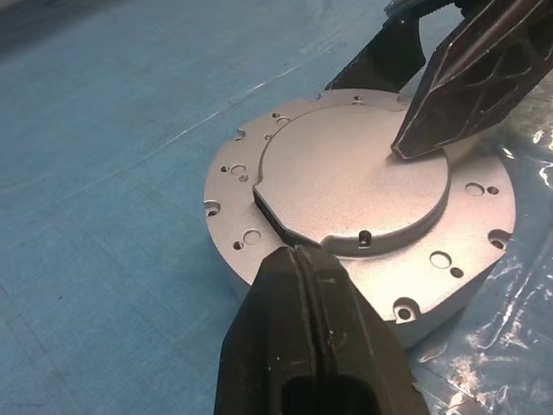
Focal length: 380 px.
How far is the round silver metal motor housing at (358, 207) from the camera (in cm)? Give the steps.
Real size ≈ 9.4 cm
Edge pixels: (213, 164), (504, 251)
Size in the image = sqrt((504 - 213)^2 + (251 - 164)^2) = 304 px
Distance = focal length * real size / size in the image = 380 * 9.4 / 304 = 11.8 cm
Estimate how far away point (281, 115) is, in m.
0.147
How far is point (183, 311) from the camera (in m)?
0.146
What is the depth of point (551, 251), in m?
0.137
